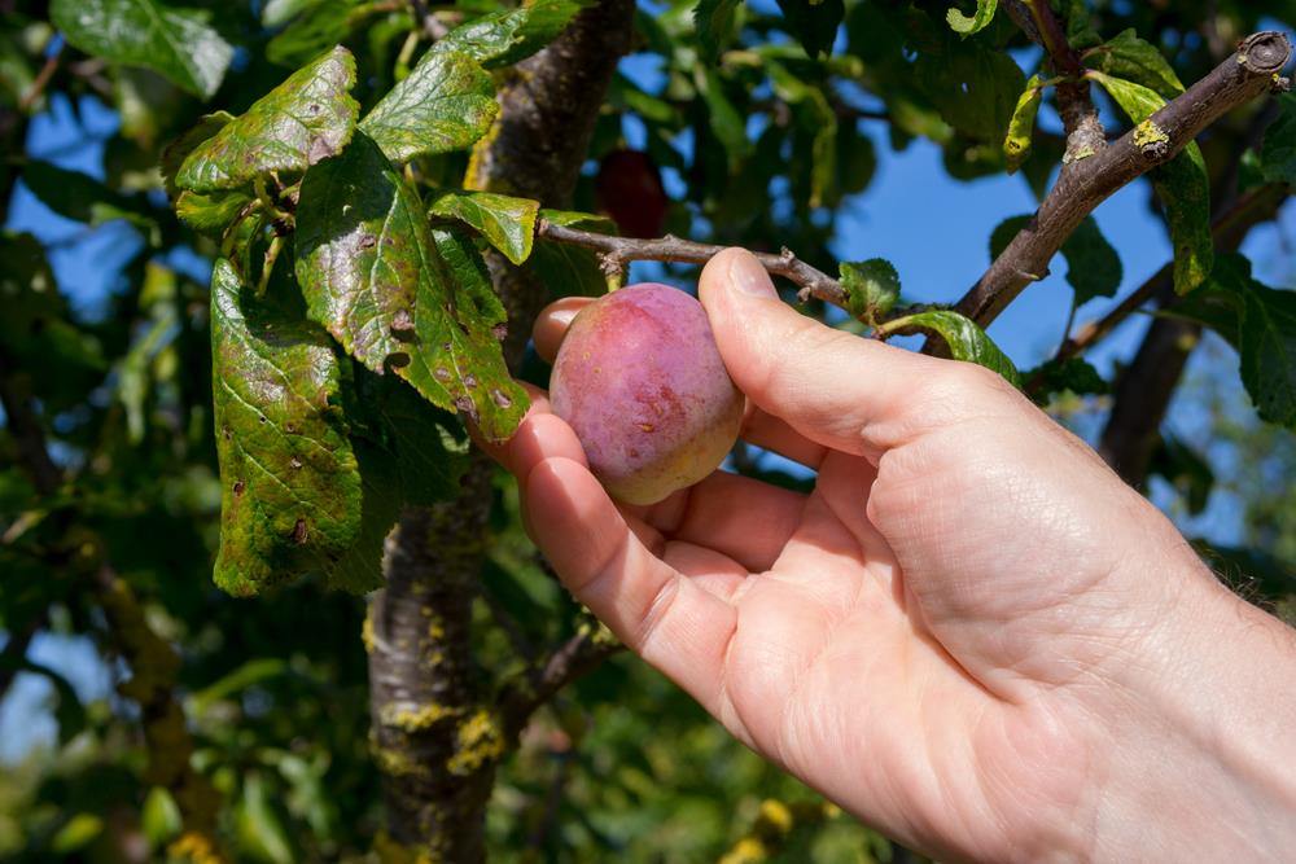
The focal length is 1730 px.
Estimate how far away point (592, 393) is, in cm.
42.0
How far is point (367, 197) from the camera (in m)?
0.358
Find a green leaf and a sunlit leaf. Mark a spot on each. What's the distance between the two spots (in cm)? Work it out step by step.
Green leaf: pixel (276, 441), depth ~ 35.8 cm
Sunlit leaf: pixel (280, 128), depth ~ 34.7 cm
Offset in the image plane ~ 6.3 cm
Depth offset = 35.8 - 34.7 = 1.1 cm
Straight-line distance = sqrt(offset in the image plane**2 + depth offset**2) = sqrt(6.3**2 + 1.1**2) = 6.4 cm
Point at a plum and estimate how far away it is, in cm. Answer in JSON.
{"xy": [646, 391], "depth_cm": 41.3}
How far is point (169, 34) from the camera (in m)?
0.529
